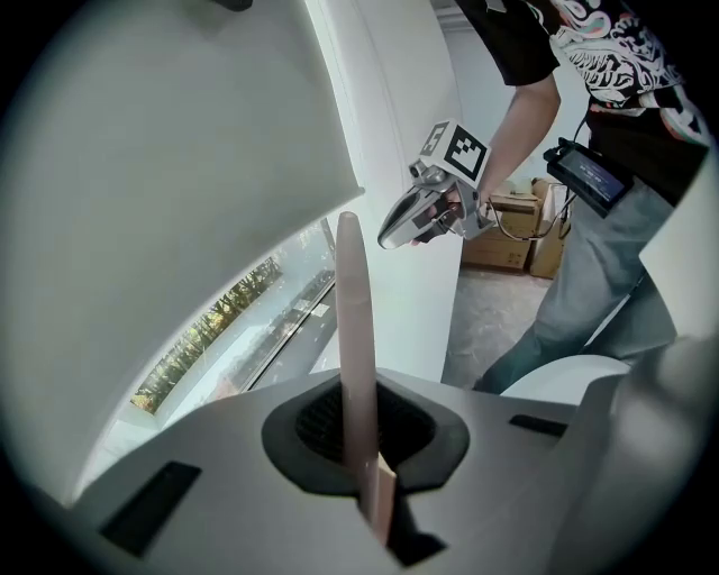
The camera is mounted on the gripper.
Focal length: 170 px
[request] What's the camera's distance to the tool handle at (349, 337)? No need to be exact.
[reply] 94 millimetres
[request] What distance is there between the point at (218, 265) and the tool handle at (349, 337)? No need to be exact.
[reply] 135 millimetres
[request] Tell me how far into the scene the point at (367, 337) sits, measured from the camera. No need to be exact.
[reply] 95 millimetres
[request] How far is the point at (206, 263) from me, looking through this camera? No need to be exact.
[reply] 117 millimetres
